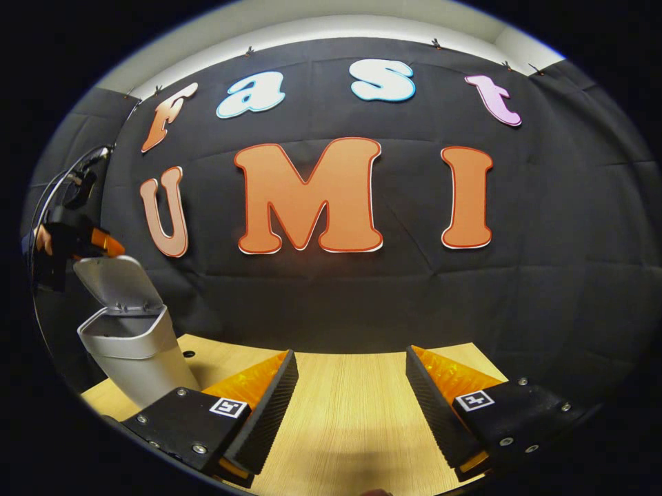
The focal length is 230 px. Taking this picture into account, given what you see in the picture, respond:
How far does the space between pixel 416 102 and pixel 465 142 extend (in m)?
0.180

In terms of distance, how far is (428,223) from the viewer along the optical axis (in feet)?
1.621

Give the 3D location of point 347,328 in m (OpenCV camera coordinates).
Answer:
(0.045, 0.262, 0.588)

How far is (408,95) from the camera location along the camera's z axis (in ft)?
1.421

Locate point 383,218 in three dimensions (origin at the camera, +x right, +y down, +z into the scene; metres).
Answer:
(0.122, -0.079, 0.503)

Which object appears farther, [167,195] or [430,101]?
[167,195]

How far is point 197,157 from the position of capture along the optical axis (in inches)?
20.51

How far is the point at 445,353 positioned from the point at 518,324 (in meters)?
0.311

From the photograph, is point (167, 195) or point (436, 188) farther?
point (167, 195)

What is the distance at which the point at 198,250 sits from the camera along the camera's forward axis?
575 millimetres

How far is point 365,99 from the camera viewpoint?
1.478 ft

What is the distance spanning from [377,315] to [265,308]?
0.322 metres

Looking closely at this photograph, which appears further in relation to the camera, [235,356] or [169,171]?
[235,356]

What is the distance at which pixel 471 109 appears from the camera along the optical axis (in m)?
0.411

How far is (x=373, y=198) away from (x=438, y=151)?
22.5 centimetres

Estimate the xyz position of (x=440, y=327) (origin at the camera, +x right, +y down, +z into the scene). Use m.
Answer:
(0.327, 0.270, 0.559)

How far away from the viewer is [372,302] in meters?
0.558

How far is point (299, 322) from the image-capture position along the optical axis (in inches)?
23.58

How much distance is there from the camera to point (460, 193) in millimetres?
468

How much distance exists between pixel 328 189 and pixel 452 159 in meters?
0.327

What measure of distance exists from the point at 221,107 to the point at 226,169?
0.274m
